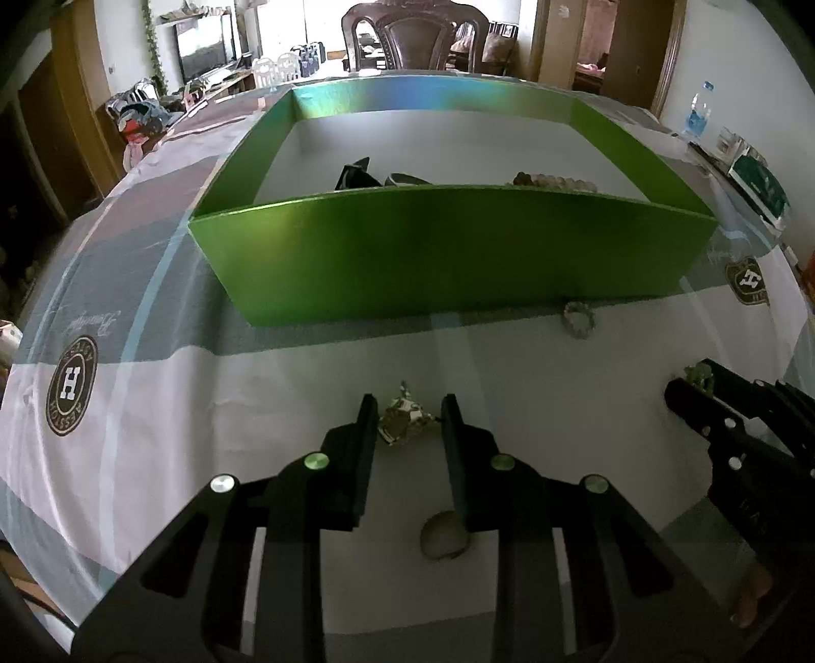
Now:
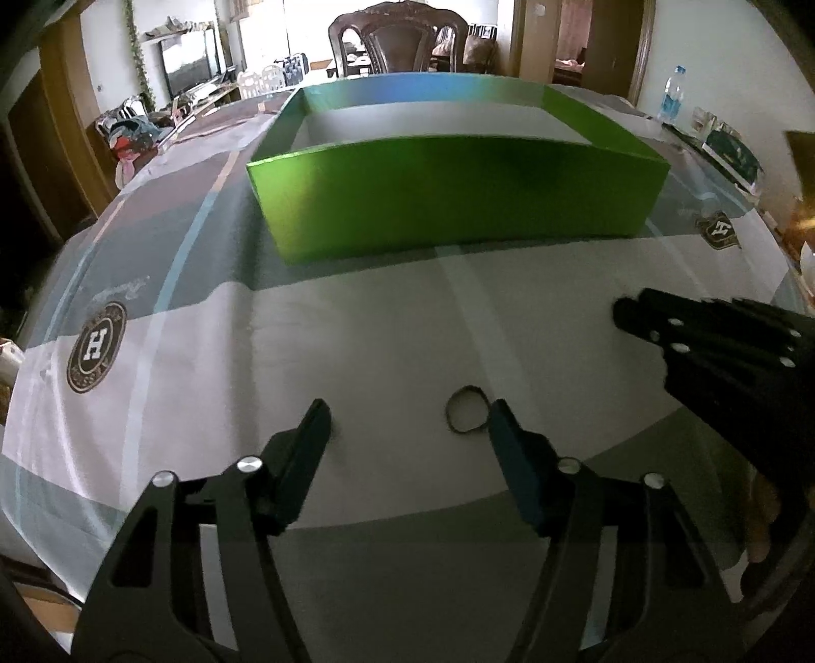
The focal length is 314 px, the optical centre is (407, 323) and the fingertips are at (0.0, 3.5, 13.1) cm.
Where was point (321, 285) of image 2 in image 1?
[289, 359]
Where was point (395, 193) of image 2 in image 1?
[384, 255]
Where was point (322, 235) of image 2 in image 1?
[290, 298]
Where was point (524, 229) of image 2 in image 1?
[543, 294]
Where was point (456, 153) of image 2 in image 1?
[457, 207]
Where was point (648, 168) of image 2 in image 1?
[696, 225]
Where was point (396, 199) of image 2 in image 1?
[385, 262]
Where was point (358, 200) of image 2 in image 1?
[334, 262]
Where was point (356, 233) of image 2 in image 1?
[332, 297]
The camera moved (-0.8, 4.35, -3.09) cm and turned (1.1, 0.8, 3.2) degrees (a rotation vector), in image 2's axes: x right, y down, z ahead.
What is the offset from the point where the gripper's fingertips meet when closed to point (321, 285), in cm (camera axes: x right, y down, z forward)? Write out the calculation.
Same point in image 1: (289, 359)
Lens distortion: small
Without the rotation = (289, 359) rotated by (-1.1, -0.8, -3.2) degrees = (286, 372)
Shift in y = 372 - 285 = 87 px
Pixels from centre = 372 - 323 = 49 px
Depth = (focal length × move down - pixels from centre × move ahead) / shift = (314 × 4.35 - 49 × (-3.09)) / 87 = (1365.9 - (-151.41)) / 87 = 1517.31 / 87 = 17.4 cm
Right of the camera ≈ -5.0 cm
Down from the camera ≈ -2.2 cm
From the fingertips = (right, down, depth) - fingertips = (-5.0, -2.2, 17.4) - (0.0, 3.5, 13.1) = (-5.0, -5.7, 4.3) cm
Is that point where the fingertips would close? no
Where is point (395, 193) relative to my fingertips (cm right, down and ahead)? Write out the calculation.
Same point in image 1: (384, 255)
Lens distortion: too large to triangulate
Estimated depth ≈ 14.9 cm
Right of the camera ≈ -0.6 cm
Down from the camera ≈ -6.6 cm
From the fingertips = (right, down, depth) - fingertips = (-0.6, -6.6, 14.9) - (0.0, 3.5, 13.1) = (-0.6, -10.1, 1.8) cm
Is that point where the fingertips would close? no
